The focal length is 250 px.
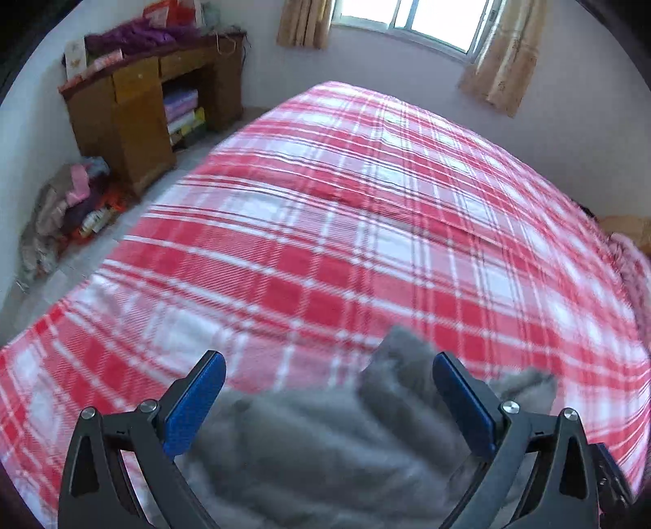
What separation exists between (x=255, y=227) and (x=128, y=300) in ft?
0.518

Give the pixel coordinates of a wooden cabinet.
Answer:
(134, 114)

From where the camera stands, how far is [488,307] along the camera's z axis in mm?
258

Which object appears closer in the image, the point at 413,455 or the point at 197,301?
the point at 413,455

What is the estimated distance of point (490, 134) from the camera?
47.97 inches

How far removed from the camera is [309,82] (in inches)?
52.18

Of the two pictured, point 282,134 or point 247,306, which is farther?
point 282,134

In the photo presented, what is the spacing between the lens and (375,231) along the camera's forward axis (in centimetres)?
28.6

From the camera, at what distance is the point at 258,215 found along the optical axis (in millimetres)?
268

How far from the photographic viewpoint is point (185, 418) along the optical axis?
6.7 cm

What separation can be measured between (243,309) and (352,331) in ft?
0.313

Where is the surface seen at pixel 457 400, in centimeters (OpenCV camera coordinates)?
(5.0, 4.7, 8.0)

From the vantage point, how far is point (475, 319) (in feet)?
0.801

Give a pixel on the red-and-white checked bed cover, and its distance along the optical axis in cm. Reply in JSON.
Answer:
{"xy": [366, 212], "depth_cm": 30.4}

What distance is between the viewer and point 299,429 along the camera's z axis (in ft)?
0.429

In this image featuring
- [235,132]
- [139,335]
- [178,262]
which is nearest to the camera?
[139,335]

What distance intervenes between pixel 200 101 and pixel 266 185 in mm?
1593

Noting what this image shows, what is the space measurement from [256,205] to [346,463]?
27.0 cm

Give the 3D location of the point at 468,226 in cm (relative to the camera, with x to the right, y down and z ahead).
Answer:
(21.9, -8.3, 33.8)
